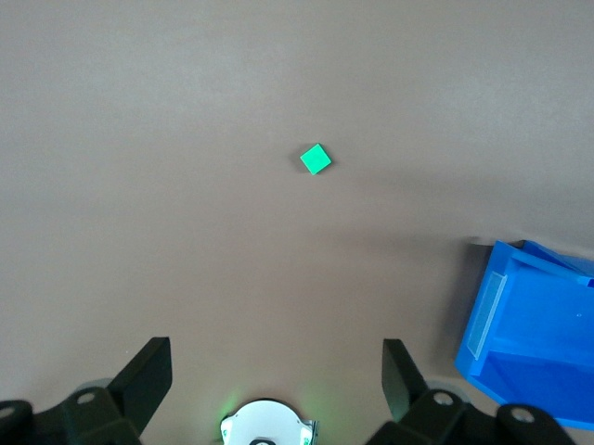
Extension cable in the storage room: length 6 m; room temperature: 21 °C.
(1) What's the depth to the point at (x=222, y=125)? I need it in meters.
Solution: 0.582 m
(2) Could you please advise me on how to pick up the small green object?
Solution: Close the gripper gently on two opposite sides of it and lift it straight up.
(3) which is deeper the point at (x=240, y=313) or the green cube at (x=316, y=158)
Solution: The point at (x=240, y=313)
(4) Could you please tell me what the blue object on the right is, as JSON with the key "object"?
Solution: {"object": "plastic bin"}
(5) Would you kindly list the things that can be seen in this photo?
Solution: There is a small green cube, a blue plastic bin, a white rounded device at the bottom edge and two black gripper fingers, all over a plain greyish surface.
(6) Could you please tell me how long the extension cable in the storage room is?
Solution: 6 m
